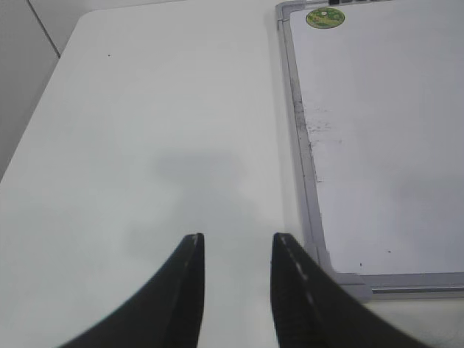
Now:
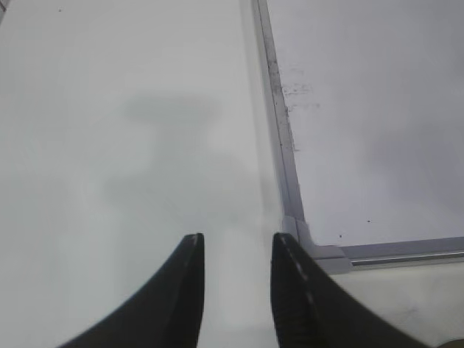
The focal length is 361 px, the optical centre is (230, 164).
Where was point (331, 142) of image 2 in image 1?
[352, 175]
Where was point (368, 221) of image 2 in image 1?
[389, 252]
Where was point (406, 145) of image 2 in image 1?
[427, 181]
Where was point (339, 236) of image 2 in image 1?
[360, 265]
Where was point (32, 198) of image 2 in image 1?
[71, 215]
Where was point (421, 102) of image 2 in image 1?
[442, 142]
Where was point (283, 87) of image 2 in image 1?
[307, 124]
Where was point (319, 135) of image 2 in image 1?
[341, 168]
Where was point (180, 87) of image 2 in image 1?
[211, 121]
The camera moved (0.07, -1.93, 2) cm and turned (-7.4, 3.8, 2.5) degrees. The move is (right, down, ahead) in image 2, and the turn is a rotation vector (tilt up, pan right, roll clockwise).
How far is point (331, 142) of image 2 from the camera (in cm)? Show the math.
Same point in image 1: (352, 175)
Lens distortion: small
With the camera's turn undone = (352, 175) rotated by (7.4, -3.8, -2.5) degrees = (326, 124)
Disparity in y = 124 - 142 = -18 px
Pixels from centre = 124 - 164 = -40 px
Depth = (focal length · move down - pixels from centre · move ahead) / disparity = (361 · (-1.93) - (-40) · 2) / (-18) = (-696.73 - (-80)) / (-18) = -616.73 / (-18) = 34.3 cm
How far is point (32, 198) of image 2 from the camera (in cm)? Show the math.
Same point in image 1: (71, 215)
Lens distortion: small
With the camera's turn undone = (71, 215) rotated by (7.4, -3.8, -2.5) degrees = (45, 176)
Disparity in y = 176 - 198 = -22 px
Pixels from centre = 176 - 164 = 12 px
Depth = (focal length · move down - pixels from centre · move ahead) / disparity = (361 · (-1.93) - 12 · 2) / (-22) = (-696.73 - 24) / (-22) = -720.73 / (-22) = 32.8 cm
